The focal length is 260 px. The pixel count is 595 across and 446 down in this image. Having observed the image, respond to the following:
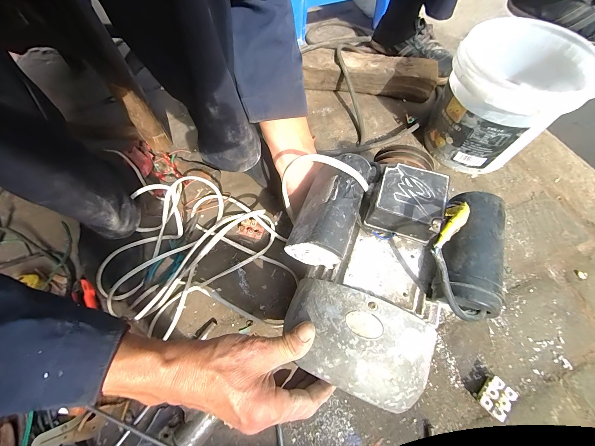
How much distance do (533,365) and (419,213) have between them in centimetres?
34.2

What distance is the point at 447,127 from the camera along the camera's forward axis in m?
0.492

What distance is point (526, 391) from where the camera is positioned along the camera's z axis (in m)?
0.370

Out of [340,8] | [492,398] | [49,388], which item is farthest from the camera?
[340,8]

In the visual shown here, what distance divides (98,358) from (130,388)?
0.114 feet

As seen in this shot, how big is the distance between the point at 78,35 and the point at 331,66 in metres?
0.479

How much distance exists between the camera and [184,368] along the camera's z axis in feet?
0.696

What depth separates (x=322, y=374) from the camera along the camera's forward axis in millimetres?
247

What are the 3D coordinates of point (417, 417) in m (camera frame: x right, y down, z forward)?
(0.168, 0.273, 0.361)

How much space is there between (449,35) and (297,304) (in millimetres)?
1491

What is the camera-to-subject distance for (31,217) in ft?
1.717

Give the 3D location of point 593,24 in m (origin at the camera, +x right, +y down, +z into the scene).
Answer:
(0.595, -0.399, 0.516)

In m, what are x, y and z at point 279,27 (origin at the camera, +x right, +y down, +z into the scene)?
(-0.022, -0.231, 0.305)

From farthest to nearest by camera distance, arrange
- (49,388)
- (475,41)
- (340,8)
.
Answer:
1. (340,8)
2. (475,41)
3. (49,388)

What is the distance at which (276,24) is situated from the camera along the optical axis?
30.2 centimetres

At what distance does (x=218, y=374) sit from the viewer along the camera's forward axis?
8.42 inches

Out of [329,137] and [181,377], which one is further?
[329,137]

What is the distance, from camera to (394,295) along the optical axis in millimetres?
265

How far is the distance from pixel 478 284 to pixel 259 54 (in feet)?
1.116

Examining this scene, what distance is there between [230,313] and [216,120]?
11.87 inches

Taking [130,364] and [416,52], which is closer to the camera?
[130,364]

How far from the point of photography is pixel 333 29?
0.802 m

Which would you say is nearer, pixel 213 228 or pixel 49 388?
pixel 49 388
